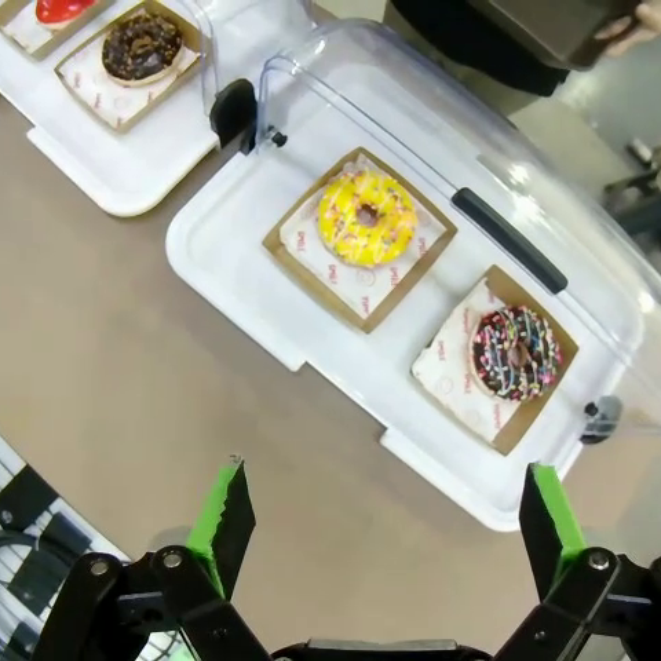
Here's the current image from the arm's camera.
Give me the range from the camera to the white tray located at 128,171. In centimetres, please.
44.1 cm
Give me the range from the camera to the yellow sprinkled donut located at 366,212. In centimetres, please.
46.8 cm
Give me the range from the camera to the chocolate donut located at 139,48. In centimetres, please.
43.8 cm
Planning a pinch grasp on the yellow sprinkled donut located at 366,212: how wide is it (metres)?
0.092 m
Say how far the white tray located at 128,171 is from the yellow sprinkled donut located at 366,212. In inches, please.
9.6 in
